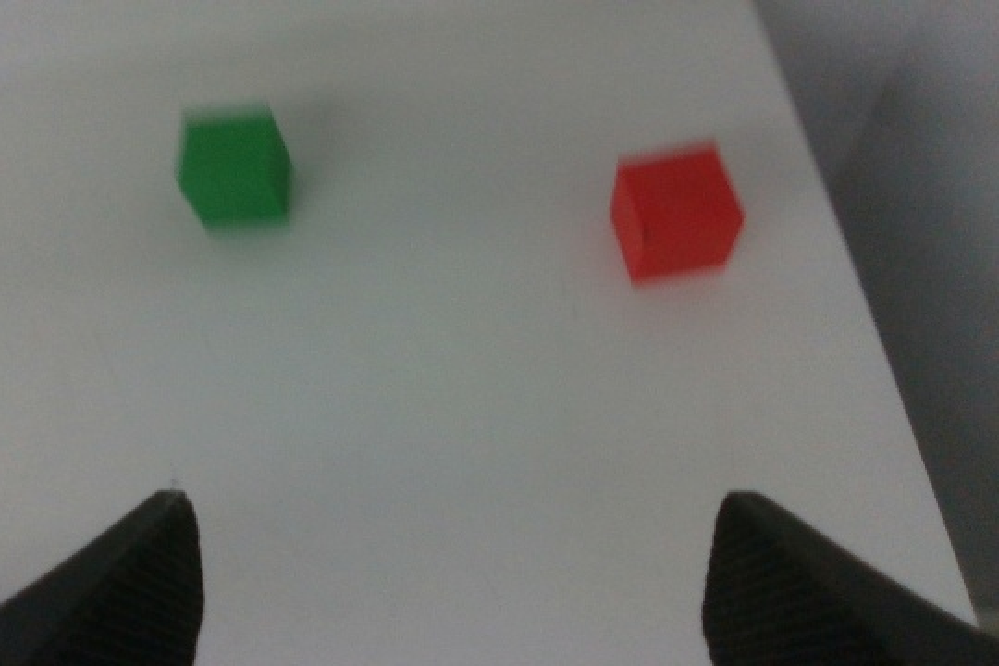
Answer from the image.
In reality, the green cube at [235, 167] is 69 millimeters wide.
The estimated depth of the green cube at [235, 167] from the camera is 484 millimeters.
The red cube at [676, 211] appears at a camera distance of 428 millimeters.
